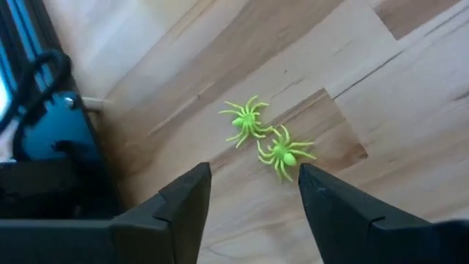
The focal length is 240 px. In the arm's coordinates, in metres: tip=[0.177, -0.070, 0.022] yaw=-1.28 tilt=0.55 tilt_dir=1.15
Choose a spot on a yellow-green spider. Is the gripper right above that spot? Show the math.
Yellow-green spider: pixel (282, 153)
Where the gripper would land: (278, 165)
Offset right in the image ≈ 0.003 m
Offset up in the image ≈ 0.007 m
Image right, in the arm's axes = (cos(yaw), sin(yaw)) = (cos(-1.28), sin(-1.28)) = (0.287, -0.958)
Image up, in the arm's axes = (-sin(yaw), cos(yaw)) = (0.958, 0.287)
Move = offset right × image right + offset up × image up = 0.003 × (0.287, -0.958) + 0.007 × (0.958, 0.287) = (0.008, -0.001) m
Goal = tip + move = (0.177, -0.070) + (0.008, -0.001) = (0.185, -0.071) m
Distance to move = √(0.008² + (-0.001)²) = 0.008 m
Lined up (within 0.02 m)? 0.008 < 0.02, so yes
